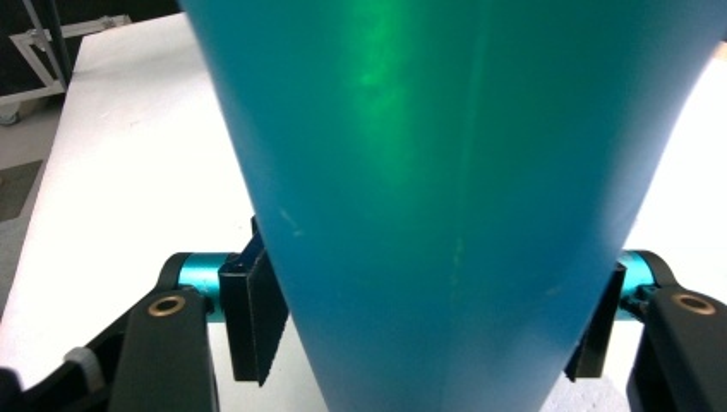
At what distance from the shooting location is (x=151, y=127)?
296 millimetres

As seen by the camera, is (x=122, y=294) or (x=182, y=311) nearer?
(x=182, y=311)

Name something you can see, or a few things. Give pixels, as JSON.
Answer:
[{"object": "blue bottle", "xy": [444, 198]}]

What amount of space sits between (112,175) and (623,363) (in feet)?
1.002

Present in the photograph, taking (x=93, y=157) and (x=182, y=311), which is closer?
(x=182, y=311)

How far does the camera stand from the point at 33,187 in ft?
4.684

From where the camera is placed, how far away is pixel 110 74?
382mm

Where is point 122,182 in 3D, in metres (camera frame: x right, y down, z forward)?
(-0.161, -0.015, 0.248)

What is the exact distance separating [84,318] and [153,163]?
0.121 metres

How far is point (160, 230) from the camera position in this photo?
0.213 m

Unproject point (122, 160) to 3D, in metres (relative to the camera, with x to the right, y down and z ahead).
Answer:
(-0.173, -0.032, 0.267)

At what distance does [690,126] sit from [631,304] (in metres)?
0.246

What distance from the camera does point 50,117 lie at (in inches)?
72.43

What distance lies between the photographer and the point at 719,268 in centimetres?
16.8

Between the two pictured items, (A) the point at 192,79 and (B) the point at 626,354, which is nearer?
(B) the point at 626,354

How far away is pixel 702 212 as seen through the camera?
19.2 centimetres

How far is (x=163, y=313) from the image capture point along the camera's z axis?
63 millimetres

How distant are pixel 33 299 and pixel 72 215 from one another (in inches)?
2.42
